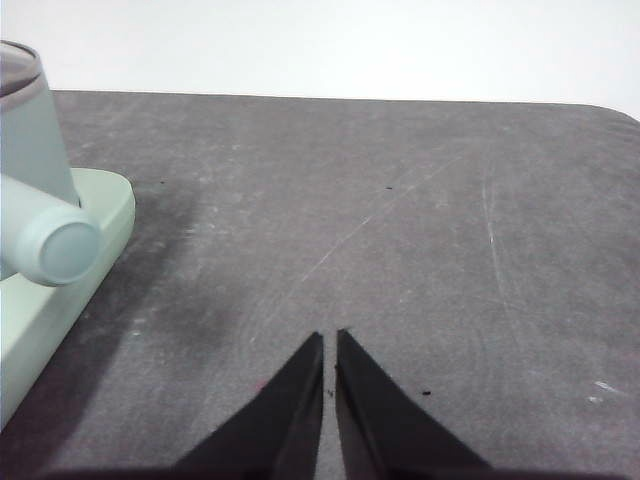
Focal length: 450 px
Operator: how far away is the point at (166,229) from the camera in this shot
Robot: Approximately 14.7 inches
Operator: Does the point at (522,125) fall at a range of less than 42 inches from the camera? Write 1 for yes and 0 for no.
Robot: 1
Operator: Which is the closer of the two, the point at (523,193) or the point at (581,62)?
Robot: The point at (523,193)
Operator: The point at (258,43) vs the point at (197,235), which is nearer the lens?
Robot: The point at (197,235)
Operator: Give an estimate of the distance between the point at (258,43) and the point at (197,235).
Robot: Approximately 15.4 inches
